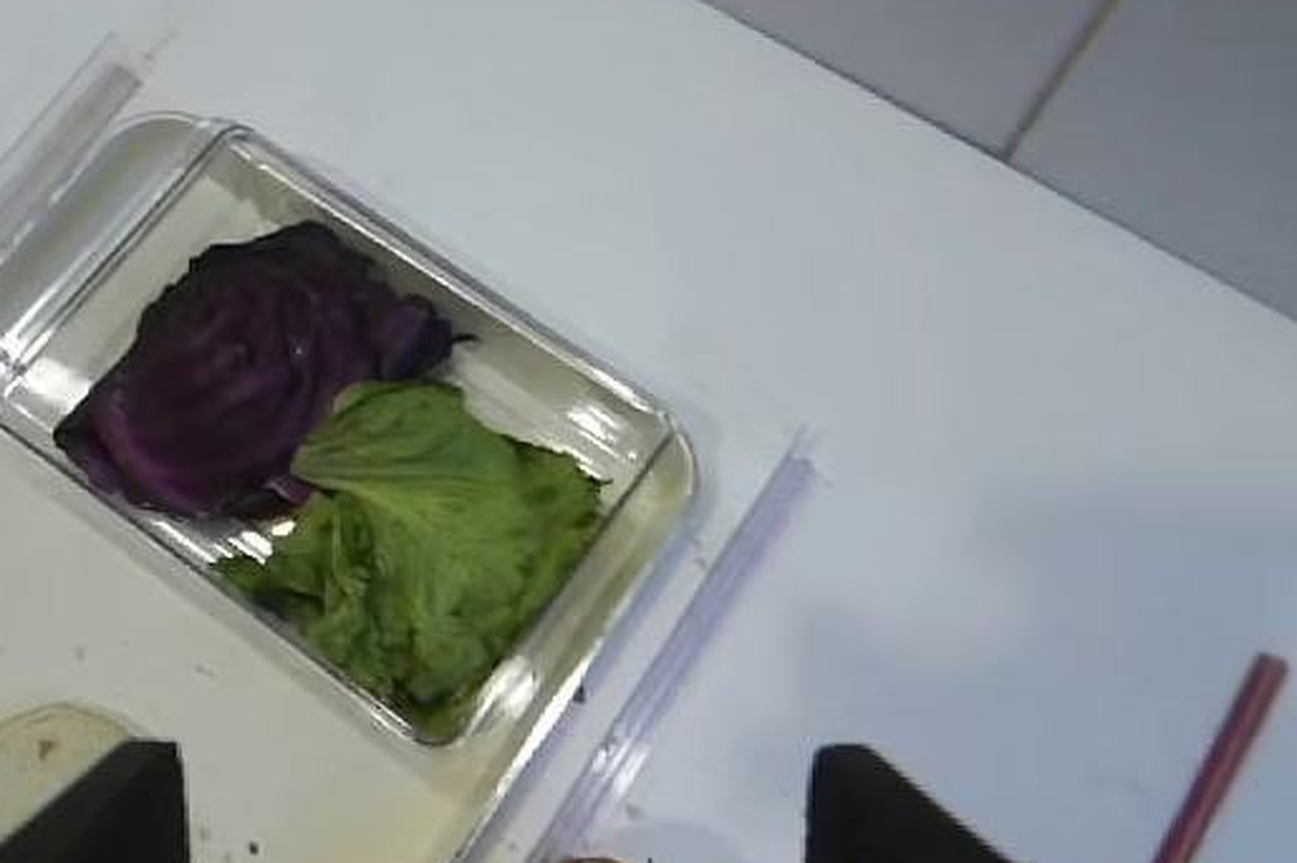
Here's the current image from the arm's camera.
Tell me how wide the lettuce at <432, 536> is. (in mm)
96 mm.
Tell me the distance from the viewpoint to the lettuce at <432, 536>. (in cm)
40.2 cm.
